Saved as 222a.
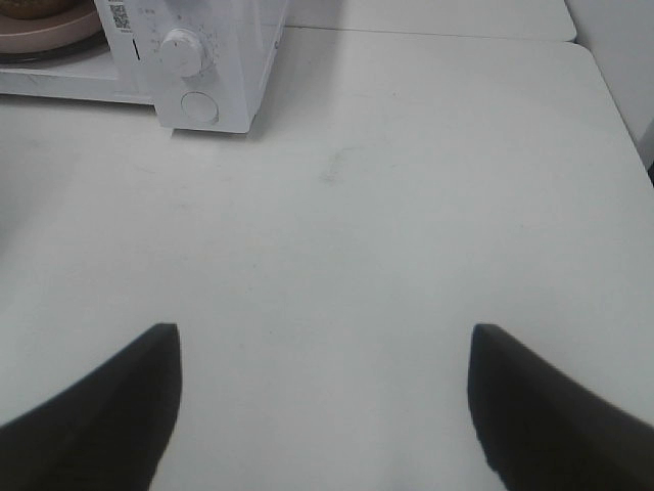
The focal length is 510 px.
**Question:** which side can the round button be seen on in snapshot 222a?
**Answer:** left

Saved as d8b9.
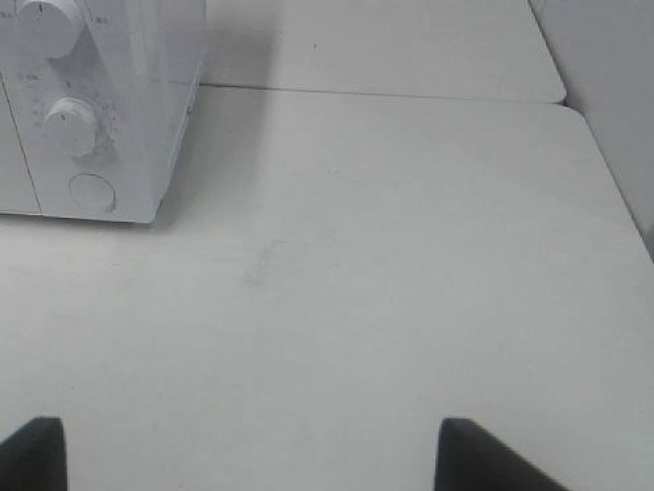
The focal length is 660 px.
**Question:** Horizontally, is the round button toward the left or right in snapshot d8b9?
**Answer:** left

